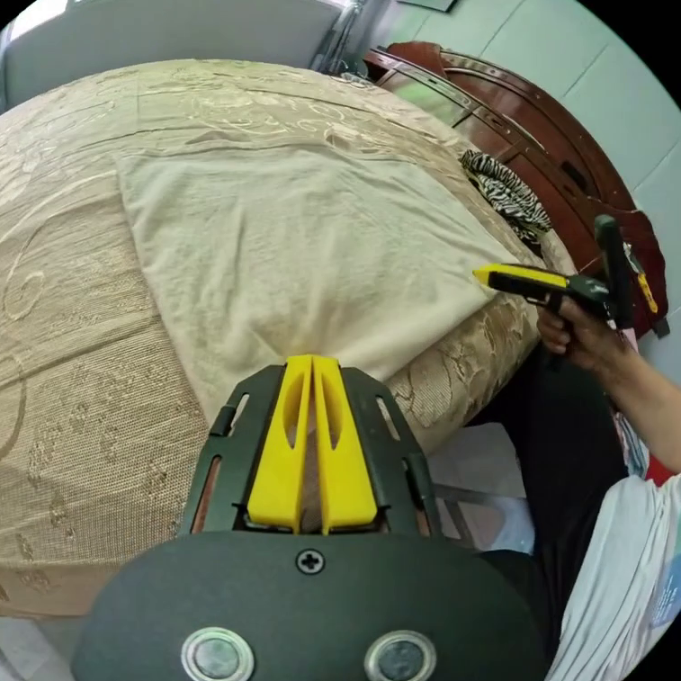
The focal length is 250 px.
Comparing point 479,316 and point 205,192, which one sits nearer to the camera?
point 205,192

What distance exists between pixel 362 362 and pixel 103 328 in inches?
9.07

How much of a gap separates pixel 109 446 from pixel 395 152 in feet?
2.840

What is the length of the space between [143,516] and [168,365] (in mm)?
115

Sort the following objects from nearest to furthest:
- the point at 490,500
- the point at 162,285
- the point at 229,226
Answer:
1. the point at 162,285
2. the point at 229,226
3. the point at 490,500

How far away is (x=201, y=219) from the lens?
9.07 inches

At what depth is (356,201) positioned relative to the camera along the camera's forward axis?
368 millimetres

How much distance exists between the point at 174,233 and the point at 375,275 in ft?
0.730

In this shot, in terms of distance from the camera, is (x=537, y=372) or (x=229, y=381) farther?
(x=537, y=372)

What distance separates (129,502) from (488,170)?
1.381m

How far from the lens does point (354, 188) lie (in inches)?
15.30

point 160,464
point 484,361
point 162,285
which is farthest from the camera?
point 484,361

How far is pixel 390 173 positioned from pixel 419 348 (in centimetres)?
44.2

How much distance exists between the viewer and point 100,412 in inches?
4.99

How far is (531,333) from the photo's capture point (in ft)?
1.604

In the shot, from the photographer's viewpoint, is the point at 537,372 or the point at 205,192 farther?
the point at 537,372

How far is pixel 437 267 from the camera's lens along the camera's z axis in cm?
36.9

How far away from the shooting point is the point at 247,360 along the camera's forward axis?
183 mm

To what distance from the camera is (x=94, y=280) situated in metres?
0.167

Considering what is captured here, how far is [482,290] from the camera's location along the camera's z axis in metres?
0.397

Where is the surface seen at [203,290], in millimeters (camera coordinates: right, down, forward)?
(-113, -45, 192)

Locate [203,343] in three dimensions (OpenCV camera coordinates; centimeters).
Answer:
(-10.1, 0.0, 17.2)

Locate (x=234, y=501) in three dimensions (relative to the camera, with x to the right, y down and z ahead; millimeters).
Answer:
(-28, 43, 56)
